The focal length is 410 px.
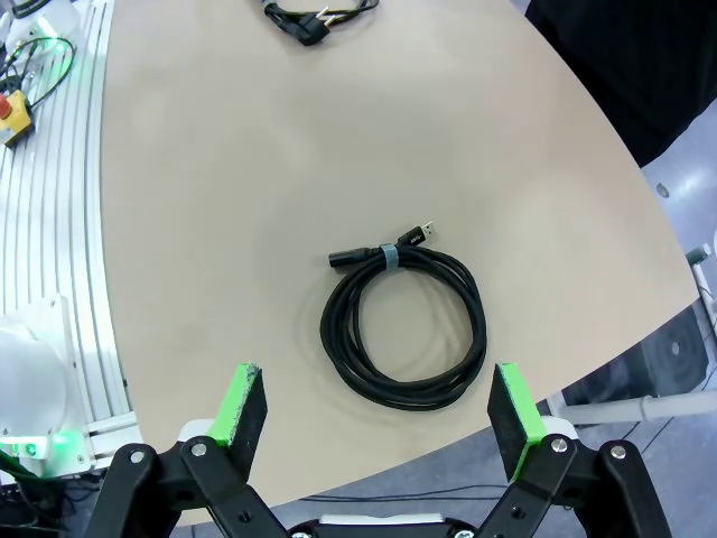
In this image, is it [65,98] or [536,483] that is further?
[65,98]

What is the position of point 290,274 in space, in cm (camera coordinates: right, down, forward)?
(-5.9, -0.3, 34.1)

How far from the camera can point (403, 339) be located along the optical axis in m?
0.329

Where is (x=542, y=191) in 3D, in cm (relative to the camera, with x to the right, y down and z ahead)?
(18.8, -8.9, 38.3)

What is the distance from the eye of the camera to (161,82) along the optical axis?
16.06 inches

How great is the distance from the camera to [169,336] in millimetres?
317

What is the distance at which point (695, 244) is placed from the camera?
140.1 centimetres

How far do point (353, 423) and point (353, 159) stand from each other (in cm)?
24.0

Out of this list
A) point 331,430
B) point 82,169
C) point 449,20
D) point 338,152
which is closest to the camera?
point 331,430

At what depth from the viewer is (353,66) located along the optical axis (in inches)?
16.64

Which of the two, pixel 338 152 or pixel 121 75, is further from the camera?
pixel 121 75

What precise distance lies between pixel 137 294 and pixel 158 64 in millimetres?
303

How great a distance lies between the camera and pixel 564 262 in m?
0.359

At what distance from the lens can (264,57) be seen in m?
0.423

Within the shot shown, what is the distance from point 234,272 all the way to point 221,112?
0.610ft

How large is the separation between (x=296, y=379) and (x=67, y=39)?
90.8 centimetres

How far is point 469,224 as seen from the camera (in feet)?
1.197

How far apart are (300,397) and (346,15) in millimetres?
448

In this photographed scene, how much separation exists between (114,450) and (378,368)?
1.177 ft

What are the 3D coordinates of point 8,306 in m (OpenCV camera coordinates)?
(-0.537, 0.044, 0.452)

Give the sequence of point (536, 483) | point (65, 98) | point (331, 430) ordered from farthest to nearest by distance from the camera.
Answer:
point (65, 98) > point (331, 430) > point (536, 483)

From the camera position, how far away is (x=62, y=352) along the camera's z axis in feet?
1.407
